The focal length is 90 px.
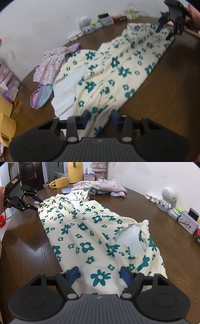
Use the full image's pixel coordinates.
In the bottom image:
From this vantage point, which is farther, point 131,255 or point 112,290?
point 131,255

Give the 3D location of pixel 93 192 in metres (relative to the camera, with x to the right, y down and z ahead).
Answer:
(-0.033, -0.267, 0.407)

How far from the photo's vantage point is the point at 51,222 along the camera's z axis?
0.788 feet

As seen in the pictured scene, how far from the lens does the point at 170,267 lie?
0.17m

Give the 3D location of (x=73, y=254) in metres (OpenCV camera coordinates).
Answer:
(-0.046, 0.014, 0.159)

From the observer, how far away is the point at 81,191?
0.36m

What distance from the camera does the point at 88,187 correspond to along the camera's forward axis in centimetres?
37.5

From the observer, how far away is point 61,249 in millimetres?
182

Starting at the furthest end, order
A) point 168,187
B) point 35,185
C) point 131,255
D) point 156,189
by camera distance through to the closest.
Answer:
point 35,185 → point 156,189 → point 168,187 → point 131,255

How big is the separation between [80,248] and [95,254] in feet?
0.11

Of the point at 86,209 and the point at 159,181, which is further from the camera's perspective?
the point at 159,181

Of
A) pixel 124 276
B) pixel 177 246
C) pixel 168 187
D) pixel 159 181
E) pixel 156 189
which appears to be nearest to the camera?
pixel 124 276

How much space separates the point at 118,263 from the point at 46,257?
5.77 inches

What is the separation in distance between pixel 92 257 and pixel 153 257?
10.0 cm

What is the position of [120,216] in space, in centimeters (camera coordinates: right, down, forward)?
(5.6, -8.4, 24.7)

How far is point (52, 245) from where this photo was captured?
0.19m

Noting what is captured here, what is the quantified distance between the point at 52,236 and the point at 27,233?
0.369 feet

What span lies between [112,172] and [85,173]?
0.24 meters

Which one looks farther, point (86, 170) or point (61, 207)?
point (86, 170)

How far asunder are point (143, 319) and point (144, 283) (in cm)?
4.9

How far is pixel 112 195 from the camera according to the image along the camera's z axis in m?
0.41

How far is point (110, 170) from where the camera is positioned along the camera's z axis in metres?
0.62

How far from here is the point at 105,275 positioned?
0.424 ft
